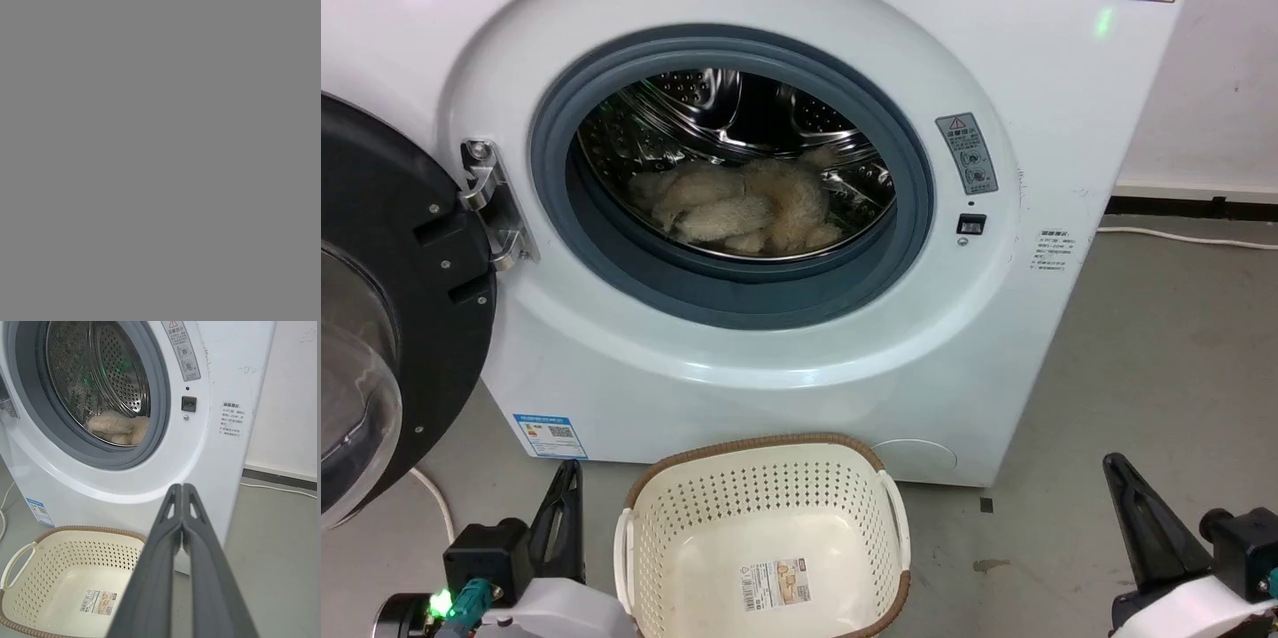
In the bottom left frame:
(1) delta depth point [302, 394] vs point [41, 454]? Round it. Tell me briefly.
Solution: That's about 5 inches.
(2) Which one is farther, camera-wise: point [105, 424] or point [149, 364]? Tell me briefly.
Solution: The more distant is point [105, 424].
(3) Who is nearer to the camera, point [215, 382] or point [124, 446]? Tell me briefly.
Solution: Point [215, 382] is in front.
(4) Does point [47, 536] lie beyond 40 inches of the camera? True or false?
Solution: False
(5) How far is point [41, 454] away from point [149, 364]? Round it. Tell me briefly.
Solution: About 15 inches apart.
